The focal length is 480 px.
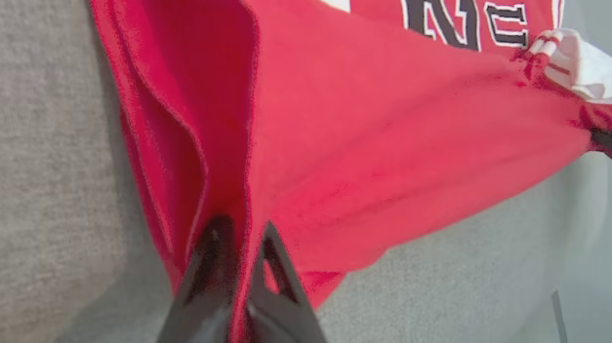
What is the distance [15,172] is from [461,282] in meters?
0.22

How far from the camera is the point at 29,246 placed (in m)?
0.09

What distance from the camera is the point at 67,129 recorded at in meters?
0.10

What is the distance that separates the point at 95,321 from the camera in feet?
0.34

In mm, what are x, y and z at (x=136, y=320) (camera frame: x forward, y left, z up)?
(111, 41, -36)

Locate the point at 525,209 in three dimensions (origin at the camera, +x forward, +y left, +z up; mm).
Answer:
(341, -146, -26)

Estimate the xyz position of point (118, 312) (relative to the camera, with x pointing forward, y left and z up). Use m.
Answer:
(0.108, 0.044, -0.033)

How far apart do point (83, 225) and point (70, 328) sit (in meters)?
0.02

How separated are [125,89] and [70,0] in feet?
0.07

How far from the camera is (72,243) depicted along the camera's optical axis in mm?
99

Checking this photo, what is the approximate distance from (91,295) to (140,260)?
1.4 cm

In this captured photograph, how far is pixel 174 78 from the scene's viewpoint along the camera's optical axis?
10.8cm

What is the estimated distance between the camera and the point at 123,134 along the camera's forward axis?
0.11 meters

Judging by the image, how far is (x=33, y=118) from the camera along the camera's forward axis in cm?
9.2

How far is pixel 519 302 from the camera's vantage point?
1.061ft

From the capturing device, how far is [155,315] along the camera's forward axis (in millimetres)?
116
